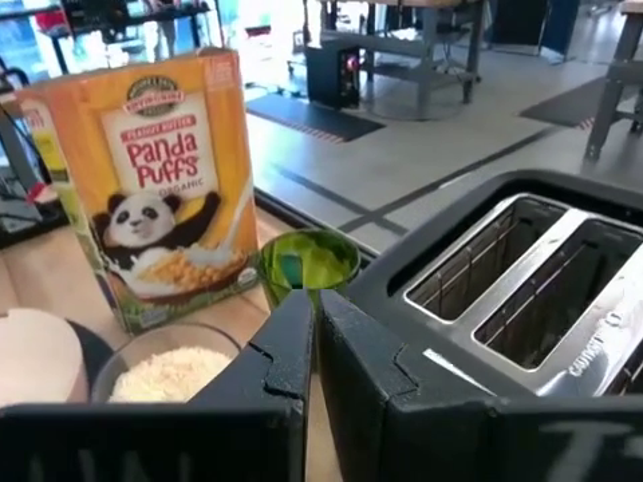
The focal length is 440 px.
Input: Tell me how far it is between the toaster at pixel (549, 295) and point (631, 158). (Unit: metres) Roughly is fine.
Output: 3.0 metres
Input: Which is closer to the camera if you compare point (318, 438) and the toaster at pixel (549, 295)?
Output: The toaster at pixel (549, 295)
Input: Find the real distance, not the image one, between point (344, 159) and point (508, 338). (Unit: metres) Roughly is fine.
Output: 2.4 metres
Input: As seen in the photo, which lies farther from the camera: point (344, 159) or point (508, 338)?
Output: Point (344, 159)
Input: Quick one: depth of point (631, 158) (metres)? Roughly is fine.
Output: 2.7 metres
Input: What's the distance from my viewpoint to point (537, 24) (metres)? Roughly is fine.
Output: 4.4 metres
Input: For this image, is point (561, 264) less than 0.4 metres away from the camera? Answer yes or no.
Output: Yes
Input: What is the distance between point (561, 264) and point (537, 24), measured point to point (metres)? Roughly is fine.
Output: 5.1 metres
